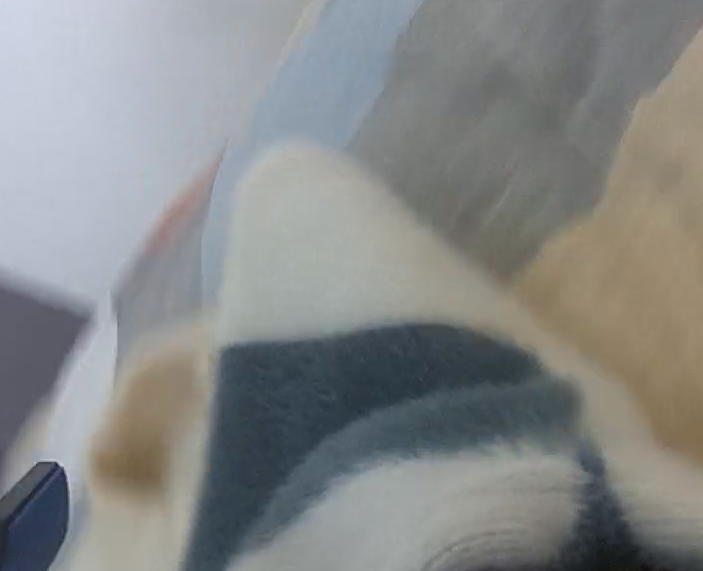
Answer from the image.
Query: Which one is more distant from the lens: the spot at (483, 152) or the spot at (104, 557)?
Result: the spot at (104, 557)
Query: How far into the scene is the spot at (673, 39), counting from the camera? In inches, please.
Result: 7.8 inches
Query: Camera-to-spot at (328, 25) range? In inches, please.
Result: 18.5 inches
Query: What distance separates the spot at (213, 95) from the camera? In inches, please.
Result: 40.1 inches
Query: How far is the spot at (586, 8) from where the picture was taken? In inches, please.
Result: 9.3 inches
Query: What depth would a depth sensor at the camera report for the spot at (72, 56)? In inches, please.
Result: 37.3 inches
